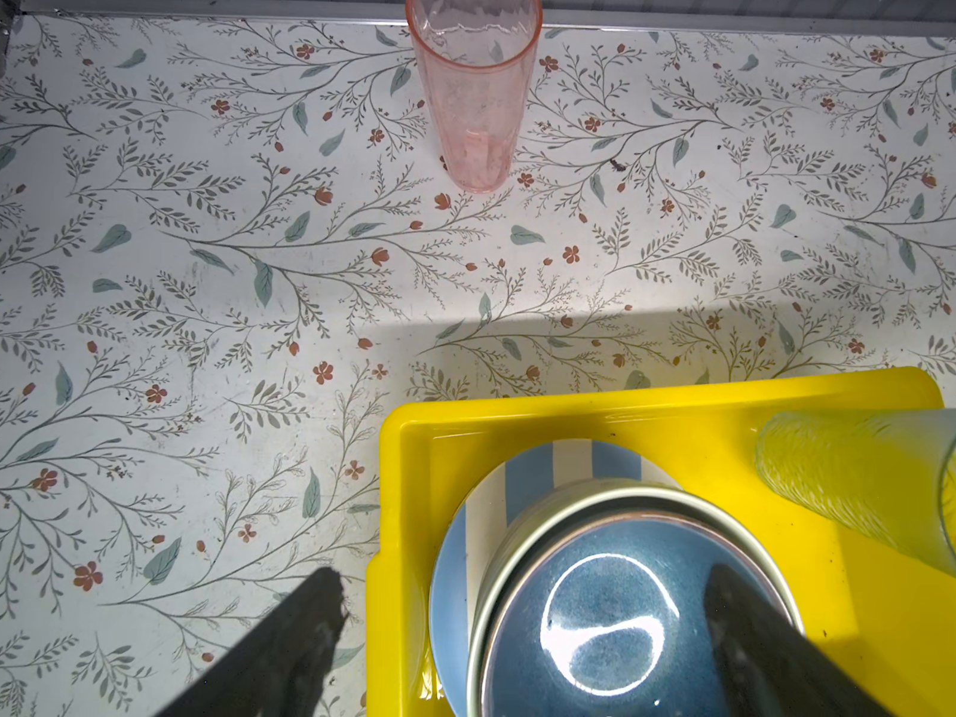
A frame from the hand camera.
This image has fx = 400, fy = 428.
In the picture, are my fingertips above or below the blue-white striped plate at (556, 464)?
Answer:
The fingertips appear below the blue-white striped plate at (556, 464) in the picture.
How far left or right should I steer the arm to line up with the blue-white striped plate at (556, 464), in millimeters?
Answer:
30 millimeters right.
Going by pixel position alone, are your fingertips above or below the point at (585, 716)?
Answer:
In the frame, the fingertips are above the point at (585, 716).
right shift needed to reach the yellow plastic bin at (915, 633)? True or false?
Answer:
True.
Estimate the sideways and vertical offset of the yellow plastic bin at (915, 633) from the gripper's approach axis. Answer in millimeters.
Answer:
It's 280 millimeters right and 200 millimeters down in the gripper's frame.
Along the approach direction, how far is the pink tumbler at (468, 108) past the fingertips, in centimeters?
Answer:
Around 24.8 centimeters to go.
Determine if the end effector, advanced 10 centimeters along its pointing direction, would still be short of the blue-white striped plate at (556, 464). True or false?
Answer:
True.
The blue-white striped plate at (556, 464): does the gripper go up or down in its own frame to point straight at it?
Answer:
Go down.
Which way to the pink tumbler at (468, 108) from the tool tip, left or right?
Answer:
The pink tumbler at (468, 108)? left.
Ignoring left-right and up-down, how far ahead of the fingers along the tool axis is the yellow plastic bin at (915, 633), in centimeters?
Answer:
Estimated 10.7 centimeters.
